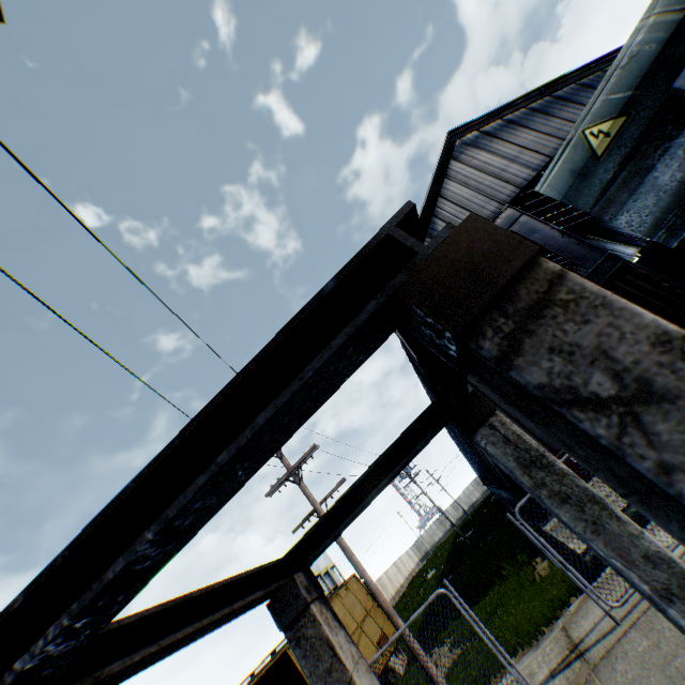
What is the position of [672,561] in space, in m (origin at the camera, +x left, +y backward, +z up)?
(-2.04, -2.12, -1.36)

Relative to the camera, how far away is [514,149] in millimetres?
19984

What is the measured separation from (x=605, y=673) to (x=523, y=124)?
24.5 meters

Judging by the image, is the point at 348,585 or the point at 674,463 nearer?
the point at 674,463

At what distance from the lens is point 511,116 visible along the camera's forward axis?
20922mm

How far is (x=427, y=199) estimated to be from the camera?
2061 centimetres

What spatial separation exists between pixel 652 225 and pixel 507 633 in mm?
11383

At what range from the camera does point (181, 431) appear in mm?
1070

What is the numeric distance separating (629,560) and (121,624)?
116 inches

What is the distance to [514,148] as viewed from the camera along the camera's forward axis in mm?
20000

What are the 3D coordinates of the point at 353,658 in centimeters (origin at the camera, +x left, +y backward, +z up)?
(-9, -260, -240)

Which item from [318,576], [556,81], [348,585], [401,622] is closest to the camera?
[401,622]

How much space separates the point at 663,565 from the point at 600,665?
5.38 meters

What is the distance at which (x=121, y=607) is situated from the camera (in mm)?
1126

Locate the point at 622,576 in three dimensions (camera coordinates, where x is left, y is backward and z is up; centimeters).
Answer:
(-184, -225, -154)

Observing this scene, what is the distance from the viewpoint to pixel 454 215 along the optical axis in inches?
777

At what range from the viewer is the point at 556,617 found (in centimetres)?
801

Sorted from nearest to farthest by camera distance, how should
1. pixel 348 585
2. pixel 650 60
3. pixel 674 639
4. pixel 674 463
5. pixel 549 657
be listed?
pixel 674 463 < pixel 650 60 < pixel 674 639 < pixel 549 657 < pixel 348 585

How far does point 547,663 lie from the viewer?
261 inches

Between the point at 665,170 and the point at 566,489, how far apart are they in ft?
6.64

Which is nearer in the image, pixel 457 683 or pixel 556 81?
pixel 457 683

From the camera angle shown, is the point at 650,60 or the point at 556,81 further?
the point at 556,81

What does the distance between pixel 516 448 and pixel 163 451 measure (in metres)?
2.49
